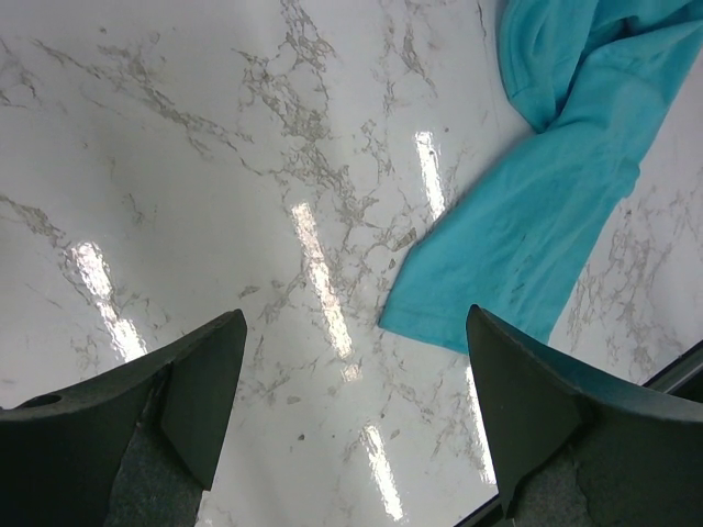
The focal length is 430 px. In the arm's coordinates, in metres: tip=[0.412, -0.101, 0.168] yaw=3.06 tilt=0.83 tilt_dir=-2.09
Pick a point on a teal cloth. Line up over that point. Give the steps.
Teal cloth: pixel (594, 70)
Spot straight below the gripper: (257, 262)
Error right in the image ≈ 0.283 m
Error up in the image ≈ 0.150 m
Image right, in the arm's axes = (cos(yaw), sin(yaw)) = (cos(3.06), sin(3.06)) = (-0.997, 0.082)
Image up, in the arm's axes = (-sin(yaw), cos(yaw)) = (-0.082, -0.997)
Move = error right × image right + error up × image up = 0.283 × (-0.997, 0.082) + 0.150 × (-0.082, -0.997) = (-0.294, -0.126) m
Goal = tip + move = (0.412, -0.101) + (-0.294, -0.126) = (0.118, -0.227) m
Distance to move = √((-0.294)² + (-0.126)²) = 0.320 m
Lined up before the move (within 0.02 m)? 0.320 ≥ 0.02, so no
